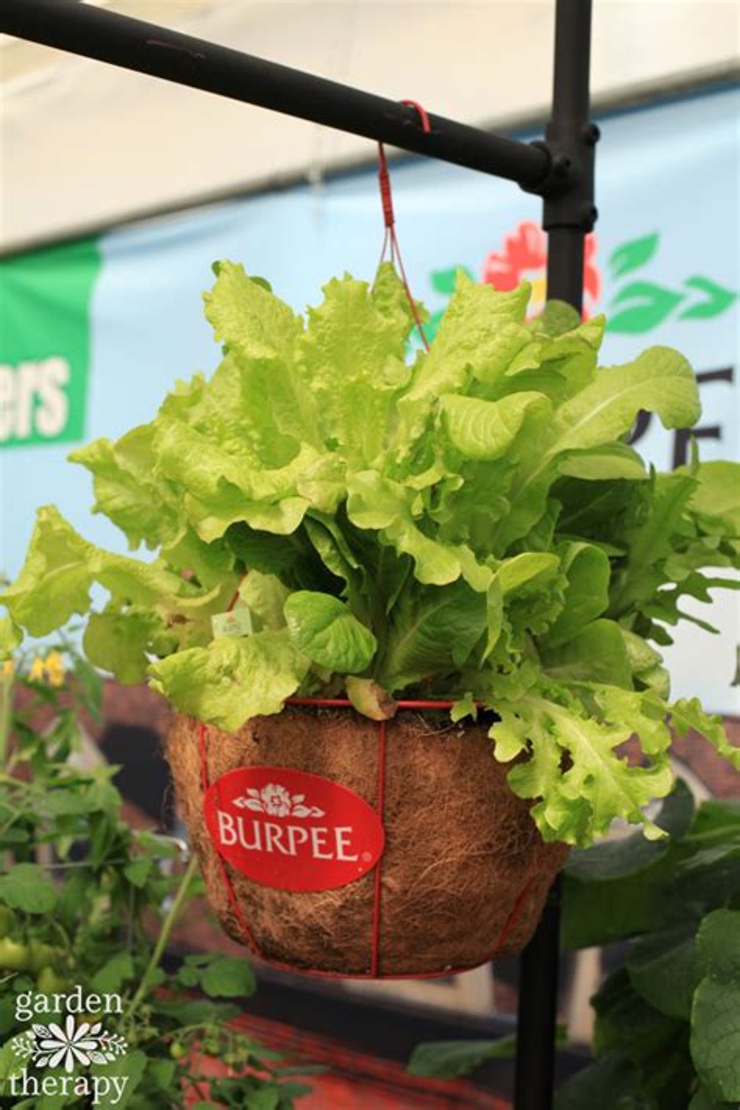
[request] What's the z-distance of the hanging basket from the camera? A rough figure will do. Say it as you would aloud.
[reply] one hundred forty-six centimetres
[request] Can the hand, opened 16 centimetres, get around the hanging basket?
[reply] nope
